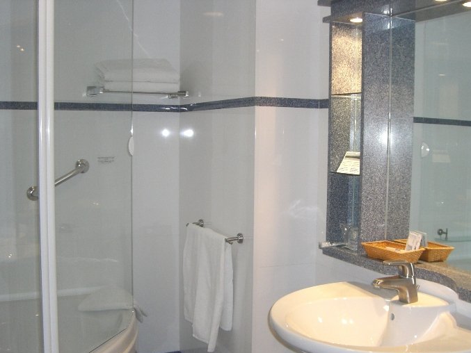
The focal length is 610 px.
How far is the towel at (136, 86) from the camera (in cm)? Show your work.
Edges: (102, 85), (179, 87)
Real size ≈ 38.7 cm
Size in pixels = √((179 - 102)² + (87 - 85)²) = 77 px
Depth = focal length · real size / size in pixels = 610 · 38.7 / 77 = 306.6 cm
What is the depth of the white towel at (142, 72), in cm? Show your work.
Edges: (96, 69), (177, 71)
Real size ≈ 40.6 cm
Size in pixels = √((177 - 96)² + (71 - 69)²) = 81 px
Depth = focal length · real size / size in pixels = 610 · 40.6 / 81 = 305.8 cm
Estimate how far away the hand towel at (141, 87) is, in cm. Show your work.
Edges: (102, 85), (179, 87)
Real size ≈ 38.9 cm
Size in pixels = √((179 - 102)² + (87 - 85)²) = 77 px
Depth = focal length · real size / size in pixels = 610 · 38.9 / 77 = 308.2 cm
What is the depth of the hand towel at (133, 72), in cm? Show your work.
Edges: (96, 70), (178, 71)
Real size ≈ 40.6 cm
Size in pixels = √((178 - 96)² + (71 - 70)²) = 82 px
Depth = focal length · real size / size in pixels = 610 · 40.6 / 82 = 302.0 cm
